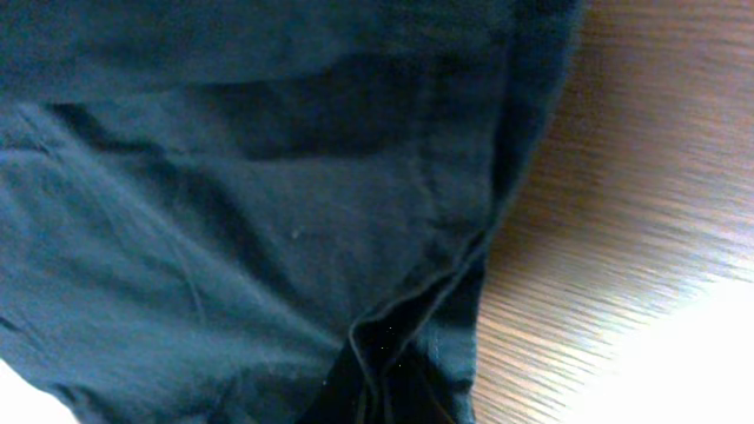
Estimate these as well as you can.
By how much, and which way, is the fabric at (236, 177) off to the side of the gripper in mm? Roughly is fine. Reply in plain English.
Lining my fingers up with the fabric at (236, 177) takes a sideways move of 40 mm left.
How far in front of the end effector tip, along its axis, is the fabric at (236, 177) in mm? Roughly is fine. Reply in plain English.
Along the gripper's pointing direction, the fabric at (236, 177) lies ahead of the fingertips by 34 mm.
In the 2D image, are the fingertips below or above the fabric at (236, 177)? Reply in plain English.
In the 2D image, the fingertips are below the fabric at (236, 177).
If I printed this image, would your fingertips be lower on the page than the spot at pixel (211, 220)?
Yes.
